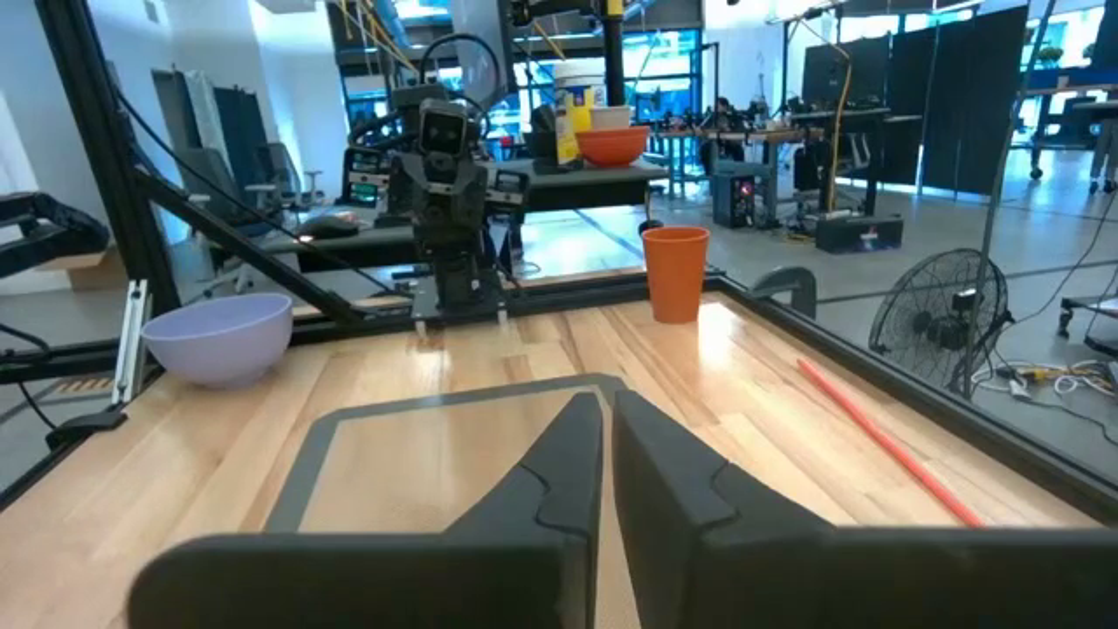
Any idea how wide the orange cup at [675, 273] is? It's about 7.1 centimeters across.
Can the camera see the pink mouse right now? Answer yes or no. No
